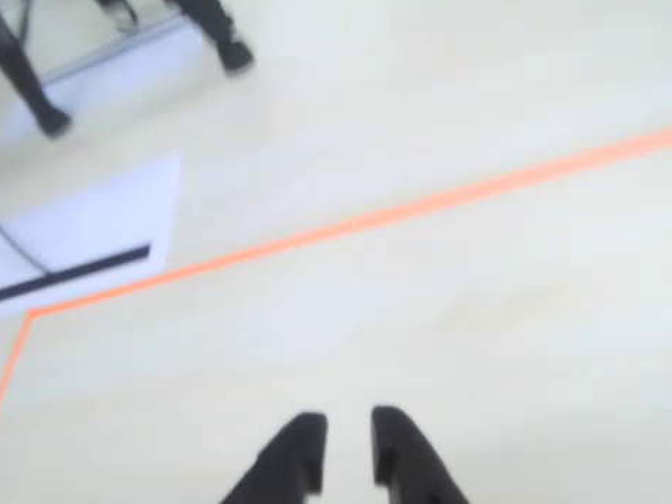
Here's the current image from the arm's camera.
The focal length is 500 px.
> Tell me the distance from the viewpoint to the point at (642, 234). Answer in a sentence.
Seen from the camera, the point at (642, 234) lies at a depth of 33.2 centimeters.
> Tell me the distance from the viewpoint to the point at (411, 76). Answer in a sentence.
Seen from the camera, the point at (411, 76) lies at a depth of 49.9 centimeters.
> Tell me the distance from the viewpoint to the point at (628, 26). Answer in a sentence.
Seen from the camera, the point at (628, 26) lies at a depth of 46.2 centimeters.
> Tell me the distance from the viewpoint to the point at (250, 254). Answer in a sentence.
Seen from the camera, the point at (250, 254) lies at a depth of 41.6 centimeters.
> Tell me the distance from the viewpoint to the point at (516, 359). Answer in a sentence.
Seen from the camera, the point at (516, 359) lies at a depth of 29.8 centimeters.
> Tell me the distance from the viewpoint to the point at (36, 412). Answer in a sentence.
Seen from the camera, the point at (36, 412) lies at a depth of 37.0 centimeters.
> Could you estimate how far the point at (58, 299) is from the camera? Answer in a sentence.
Measured from the camera, the point at (58, 299) is 44.4 centimeters away.
